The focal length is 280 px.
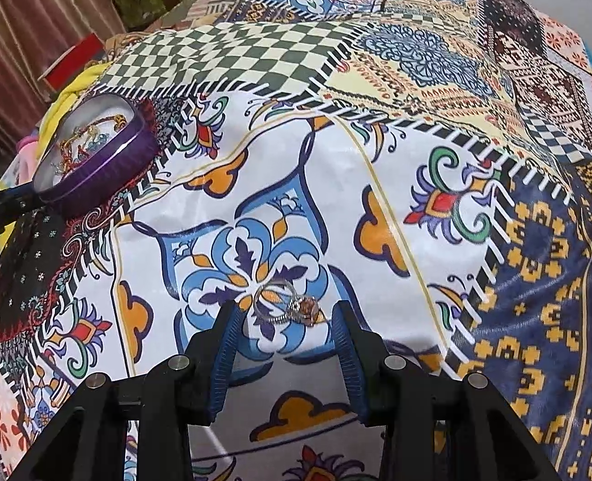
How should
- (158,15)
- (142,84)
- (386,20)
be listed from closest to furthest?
(142,84) → (386,20) → (158,15)

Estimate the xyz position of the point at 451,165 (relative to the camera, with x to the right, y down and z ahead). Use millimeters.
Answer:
(75, -36, 118)

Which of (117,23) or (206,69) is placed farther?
(117,23)

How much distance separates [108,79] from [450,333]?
351mm

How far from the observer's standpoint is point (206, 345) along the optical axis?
8.8 cm

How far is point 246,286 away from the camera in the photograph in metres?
0.131

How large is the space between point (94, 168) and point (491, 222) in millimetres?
223

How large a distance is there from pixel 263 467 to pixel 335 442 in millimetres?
33

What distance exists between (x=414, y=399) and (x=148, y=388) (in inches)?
2.86

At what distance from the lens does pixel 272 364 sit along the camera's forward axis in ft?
0.372

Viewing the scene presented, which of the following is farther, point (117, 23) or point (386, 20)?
point (117, 23)

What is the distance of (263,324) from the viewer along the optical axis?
0.122 m

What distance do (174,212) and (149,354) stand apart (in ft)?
0.255

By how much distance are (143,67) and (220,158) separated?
0.567 feet

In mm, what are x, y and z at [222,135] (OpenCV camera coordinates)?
(-42, -60, 151)

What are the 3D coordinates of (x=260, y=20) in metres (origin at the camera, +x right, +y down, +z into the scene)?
(-0.049, -0.334, 0.333)

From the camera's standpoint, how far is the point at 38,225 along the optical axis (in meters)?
0.155

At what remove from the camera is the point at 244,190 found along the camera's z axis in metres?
0.142

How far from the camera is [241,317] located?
11.9 centimetres

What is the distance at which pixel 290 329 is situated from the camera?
121mm

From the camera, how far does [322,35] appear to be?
0.171 m

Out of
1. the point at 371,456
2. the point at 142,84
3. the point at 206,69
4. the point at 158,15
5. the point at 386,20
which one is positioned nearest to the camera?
the point at 371,456

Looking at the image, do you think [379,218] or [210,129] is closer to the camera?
[379,218]
